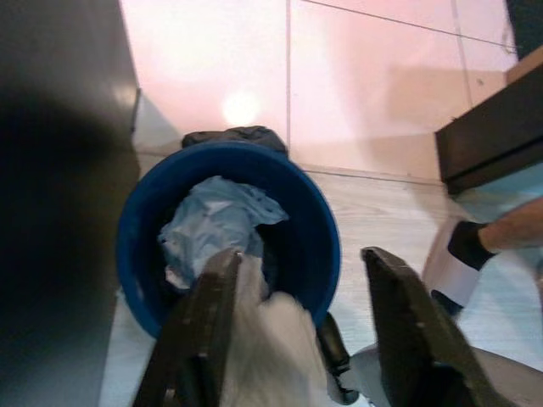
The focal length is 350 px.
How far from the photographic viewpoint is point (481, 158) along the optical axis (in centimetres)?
80.2

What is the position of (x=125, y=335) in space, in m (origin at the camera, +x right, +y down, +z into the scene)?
(-0.268, 0.238, 0.616)

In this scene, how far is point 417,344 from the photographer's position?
0.073m

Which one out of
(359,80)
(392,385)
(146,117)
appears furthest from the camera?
(359,80)

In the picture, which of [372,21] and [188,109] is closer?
[188,109]

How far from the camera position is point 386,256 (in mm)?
103

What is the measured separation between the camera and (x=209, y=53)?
0.841 metres

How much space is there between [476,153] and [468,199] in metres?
0.139

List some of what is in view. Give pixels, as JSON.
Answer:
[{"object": "blue bucket", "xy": [317, 254]}]

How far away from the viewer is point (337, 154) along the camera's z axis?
33.06 inches

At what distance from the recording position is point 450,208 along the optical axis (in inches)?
34.76

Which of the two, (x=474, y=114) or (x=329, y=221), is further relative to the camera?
(x=474, y=114)

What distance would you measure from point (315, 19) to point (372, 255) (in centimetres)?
100.2

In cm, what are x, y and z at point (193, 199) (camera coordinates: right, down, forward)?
(-12.9, -0.5, 55.2)

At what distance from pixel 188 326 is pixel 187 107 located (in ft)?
2.528

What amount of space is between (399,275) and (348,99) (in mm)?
875

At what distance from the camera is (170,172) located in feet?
1.598

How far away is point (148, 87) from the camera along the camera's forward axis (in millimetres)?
772
